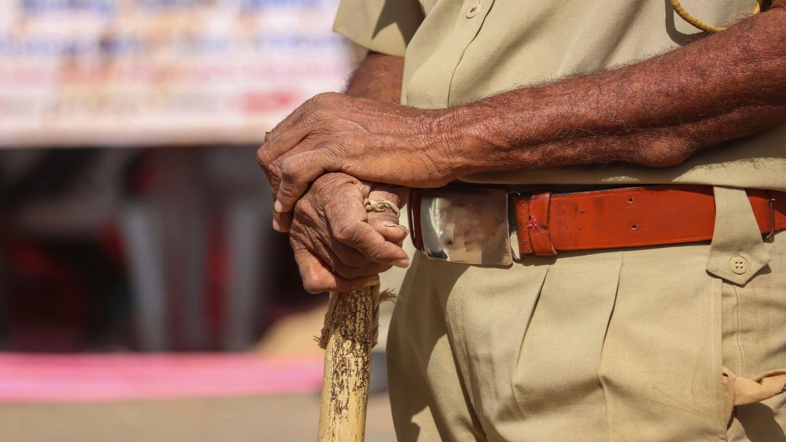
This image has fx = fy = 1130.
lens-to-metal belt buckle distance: 87.2 cm
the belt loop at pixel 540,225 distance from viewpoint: 83.6 cm
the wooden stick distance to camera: 86.0 cm
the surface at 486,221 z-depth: 86.3 cm
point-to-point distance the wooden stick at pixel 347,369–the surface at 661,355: 23.2 cm
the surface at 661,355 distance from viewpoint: 80.5 cm
